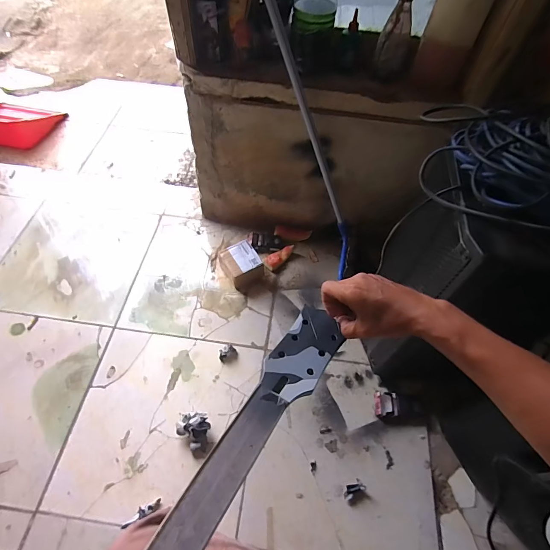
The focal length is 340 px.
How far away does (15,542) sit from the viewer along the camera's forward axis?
0.64 metres

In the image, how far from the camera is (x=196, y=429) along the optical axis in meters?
0.72

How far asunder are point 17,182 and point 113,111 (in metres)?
0.53

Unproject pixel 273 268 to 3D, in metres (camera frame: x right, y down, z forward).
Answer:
(-0.003, -0.019, 0.994)

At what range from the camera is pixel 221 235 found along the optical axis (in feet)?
3.48

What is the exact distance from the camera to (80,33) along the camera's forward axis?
5.938 feet

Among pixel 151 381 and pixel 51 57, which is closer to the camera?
pixel 151 381

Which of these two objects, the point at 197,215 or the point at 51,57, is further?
the point at 51,57

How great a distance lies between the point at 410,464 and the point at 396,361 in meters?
0.22

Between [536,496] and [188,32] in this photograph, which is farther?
[188,32]

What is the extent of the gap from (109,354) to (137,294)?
0.17 meters

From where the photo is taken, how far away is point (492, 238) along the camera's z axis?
1.473 feet

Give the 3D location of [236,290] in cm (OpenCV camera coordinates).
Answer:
(-10.7, 4.4, 95.5)

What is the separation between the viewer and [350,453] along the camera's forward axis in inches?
29.80

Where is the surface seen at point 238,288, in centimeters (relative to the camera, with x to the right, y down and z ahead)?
(-10.3, 3.6, 94.7)

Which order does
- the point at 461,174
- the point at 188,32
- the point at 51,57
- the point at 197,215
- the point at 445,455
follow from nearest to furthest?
1. the point at 461,174
2. the point at 188,32
3. the point at 445,455
4. the point at 197,215
5. the point at 51,57

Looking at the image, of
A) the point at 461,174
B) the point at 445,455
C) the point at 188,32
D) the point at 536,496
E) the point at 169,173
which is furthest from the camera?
the point at 169,173

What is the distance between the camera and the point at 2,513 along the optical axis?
66.7cm

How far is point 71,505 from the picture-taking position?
0.68m

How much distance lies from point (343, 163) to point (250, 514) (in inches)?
32.66

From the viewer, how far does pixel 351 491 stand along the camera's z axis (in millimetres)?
714

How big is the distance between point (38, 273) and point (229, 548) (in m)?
0.87

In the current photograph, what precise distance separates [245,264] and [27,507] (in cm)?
68.9
